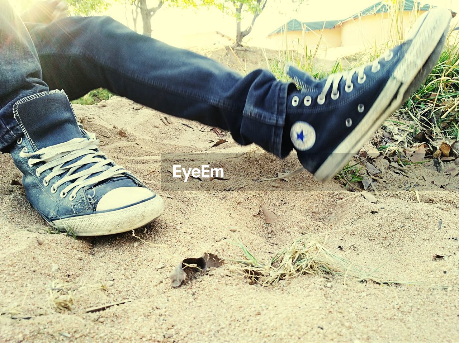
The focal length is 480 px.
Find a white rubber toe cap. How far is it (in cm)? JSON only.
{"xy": [123, 198], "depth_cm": 65.4}
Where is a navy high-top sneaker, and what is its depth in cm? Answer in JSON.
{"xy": [359, 98], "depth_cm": 58.6}
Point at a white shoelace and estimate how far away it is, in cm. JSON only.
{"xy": [68, 155], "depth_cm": 70.0}
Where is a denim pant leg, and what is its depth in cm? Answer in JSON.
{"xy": [162, 79], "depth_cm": 67.1}
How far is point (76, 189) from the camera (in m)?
0.67
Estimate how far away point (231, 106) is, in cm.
63.2
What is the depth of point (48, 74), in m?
0.80
